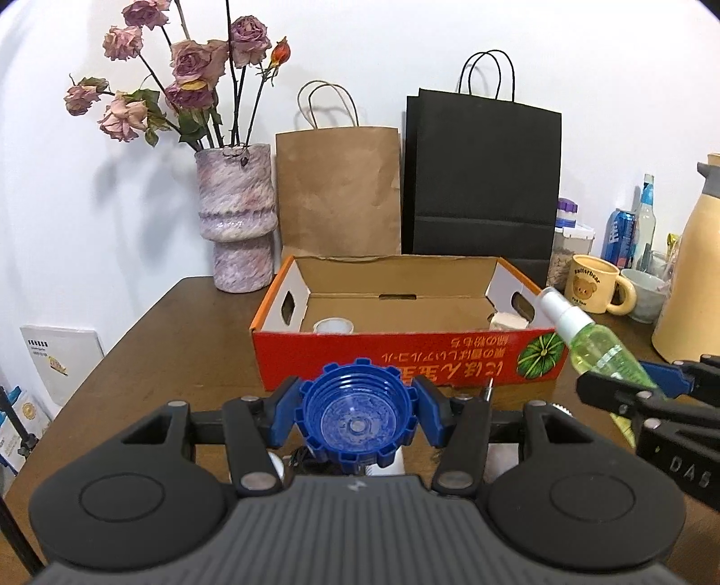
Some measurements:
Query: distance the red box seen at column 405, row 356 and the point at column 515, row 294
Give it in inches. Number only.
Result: 9.2
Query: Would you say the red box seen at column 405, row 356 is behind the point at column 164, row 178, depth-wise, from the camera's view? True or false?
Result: false
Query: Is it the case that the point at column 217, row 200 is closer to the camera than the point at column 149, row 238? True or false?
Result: true
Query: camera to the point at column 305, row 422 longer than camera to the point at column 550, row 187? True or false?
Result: false
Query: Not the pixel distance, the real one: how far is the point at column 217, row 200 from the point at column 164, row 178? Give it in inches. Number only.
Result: 8.7
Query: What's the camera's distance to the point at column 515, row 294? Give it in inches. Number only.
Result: 17.4
